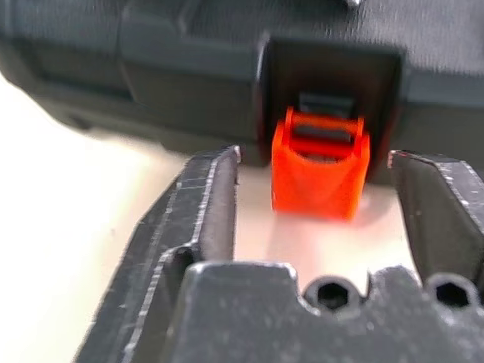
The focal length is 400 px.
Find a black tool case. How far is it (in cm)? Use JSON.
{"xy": [455, 49], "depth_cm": 10.3}
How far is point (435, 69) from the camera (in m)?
0.099
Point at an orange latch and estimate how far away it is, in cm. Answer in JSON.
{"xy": [318, 161], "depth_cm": 12.0}
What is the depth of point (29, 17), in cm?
11.3
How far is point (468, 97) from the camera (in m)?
0.098
